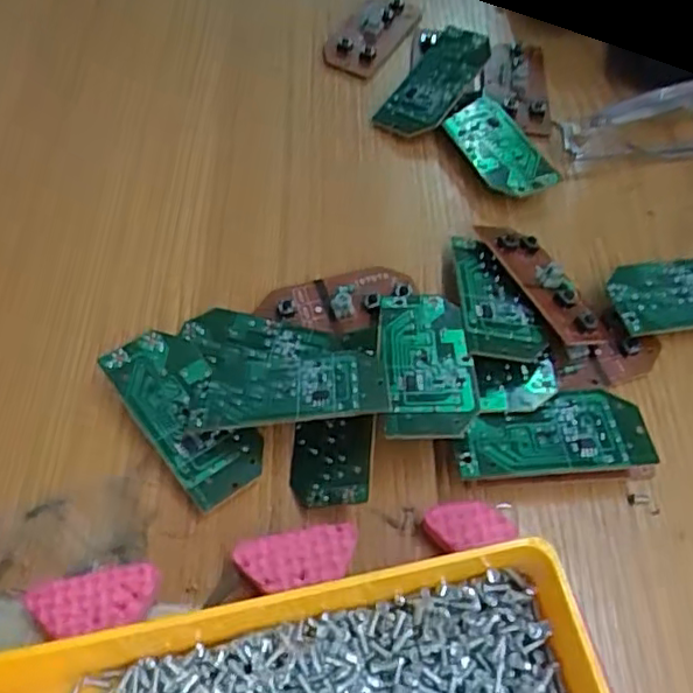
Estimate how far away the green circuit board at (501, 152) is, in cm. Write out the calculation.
Endpoints: (461, 108), (534, 193)
True size ≈ 4.7 cm
Apparent size = √((534 - 461)² + (193 - 108)²) = 112 px
Focal length ≈ 700 px
Distance = focal length × true size / apparent size = 700 × 4.7 / 112 = 29.4 cm
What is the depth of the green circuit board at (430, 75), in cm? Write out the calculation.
Endpoints: (476, 32), (395, 134)
True size ≈ 5.8 cm
Apparent size = √((476 - 395)² + (134 - 32)²) = 130 px
Distance = focal length × true size / apparent size = 700 × 5.8 / 130 = 31.2 cm
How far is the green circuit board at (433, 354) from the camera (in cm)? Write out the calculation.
Endpoints: (425, 294), (425, 413)
True size ≈ 3.9 cm
Apparent size = 413 - 294 = 119 px
Distance = focal length × true size / apparent size = 700 × 3.9 / 119 = 22.9 cm
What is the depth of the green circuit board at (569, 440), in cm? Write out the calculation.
Endpoints: (453, 445), (647, 429)
True size ≈ 6.0 cm
Apparent size = √((647 - 453)² + (445 - 429)²) = 195 px
Distance = focal length × true size / apparent size = 700 × 6.0 / 195 = 21.5 cm
